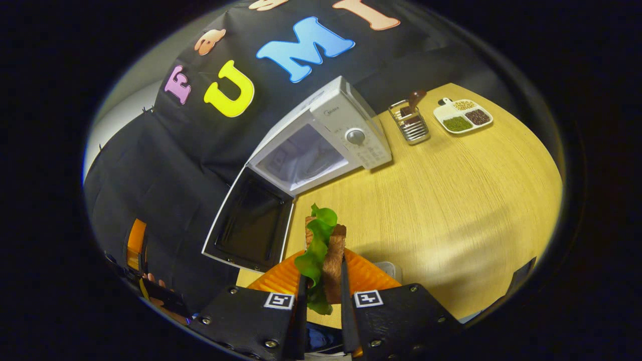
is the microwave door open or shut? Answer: the microwave door is open.
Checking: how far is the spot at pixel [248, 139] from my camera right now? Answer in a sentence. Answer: Measured from the camera, the spot at pixel [248, 139] is 78.0 cm away.
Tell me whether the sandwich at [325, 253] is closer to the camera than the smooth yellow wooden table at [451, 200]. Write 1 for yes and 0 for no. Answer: 1
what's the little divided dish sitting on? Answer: it's sitting on the wooden table.
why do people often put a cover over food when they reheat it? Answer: it stops splatters and helps keep the food moist.
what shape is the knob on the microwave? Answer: it's round
